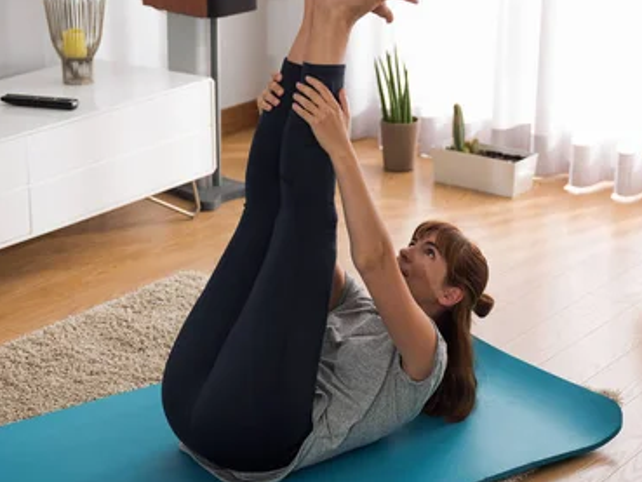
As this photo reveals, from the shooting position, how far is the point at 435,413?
115 inches

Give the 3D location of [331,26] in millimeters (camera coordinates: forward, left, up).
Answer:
(2409, -18, 368)

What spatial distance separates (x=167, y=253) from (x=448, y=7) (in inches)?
55.6

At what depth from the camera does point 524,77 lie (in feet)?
15.2

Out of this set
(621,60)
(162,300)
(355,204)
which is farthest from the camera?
(621,60)

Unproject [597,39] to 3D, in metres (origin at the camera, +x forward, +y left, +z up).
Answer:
(4.44, -0.88, 0.64)

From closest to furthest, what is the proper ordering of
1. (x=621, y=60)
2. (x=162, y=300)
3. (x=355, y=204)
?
(x=355, y=204), (x=162, y=300), (x=621, y=60)

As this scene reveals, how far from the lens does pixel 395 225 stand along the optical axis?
4256 millimetres

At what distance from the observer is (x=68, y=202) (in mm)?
3805

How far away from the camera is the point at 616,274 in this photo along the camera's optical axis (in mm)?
3876

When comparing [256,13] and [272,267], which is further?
[256,13]

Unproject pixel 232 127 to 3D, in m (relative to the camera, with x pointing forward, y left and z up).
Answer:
(5.18, 0.33, 0.42)

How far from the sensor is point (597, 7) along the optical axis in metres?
4.41

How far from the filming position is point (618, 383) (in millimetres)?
3207

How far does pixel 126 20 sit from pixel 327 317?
2186 mm

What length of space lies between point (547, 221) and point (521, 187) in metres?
0.27

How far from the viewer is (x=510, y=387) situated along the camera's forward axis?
10.1 ft

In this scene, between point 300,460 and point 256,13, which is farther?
point 256,13

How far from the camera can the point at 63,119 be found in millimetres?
3749

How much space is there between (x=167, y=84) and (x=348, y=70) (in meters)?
1.05

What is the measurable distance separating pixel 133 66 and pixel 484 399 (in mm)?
1814

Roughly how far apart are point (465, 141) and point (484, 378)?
1.69 metres
